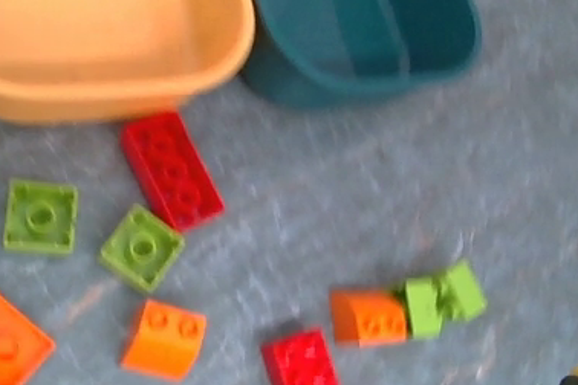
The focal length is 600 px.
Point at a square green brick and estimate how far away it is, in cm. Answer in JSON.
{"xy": [141, 251], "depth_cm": 31.0}
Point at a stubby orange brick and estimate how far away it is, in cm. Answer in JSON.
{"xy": [167, 332], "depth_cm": 29.1}
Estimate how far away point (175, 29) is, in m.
0.375
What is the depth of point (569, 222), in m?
0.467
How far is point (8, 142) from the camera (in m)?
0.318
